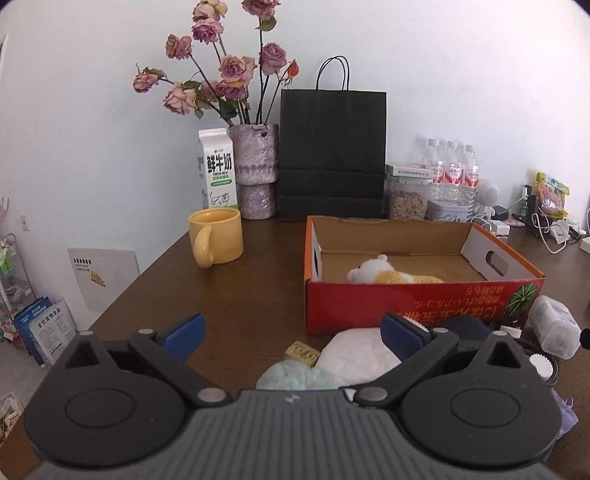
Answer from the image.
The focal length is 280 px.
- depth offset the spot at pixel (389, 212) relative to the spot at pixel (297, 446): 62.4cm
- the spot at pixel (288, 366) depth estimate: 19.0cm
- sensor-to-spot at pixel (336, 191) distance: 65.5cm
- range to the spot at pixel (483, 255): 40.9cm
